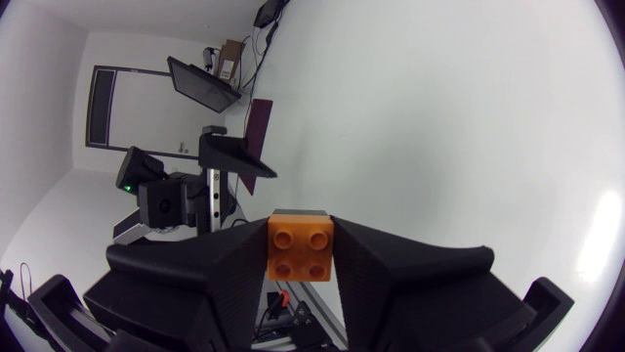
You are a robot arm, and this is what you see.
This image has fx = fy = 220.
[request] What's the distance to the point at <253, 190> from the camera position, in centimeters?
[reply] It's 80.3 cm away.
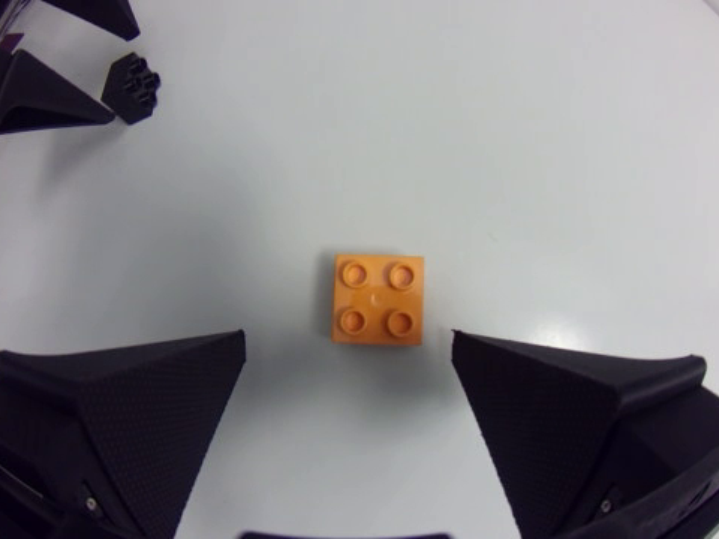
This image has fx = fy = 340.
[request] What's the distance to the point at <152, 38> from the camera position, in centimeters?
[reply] It's 17.6 cm away.
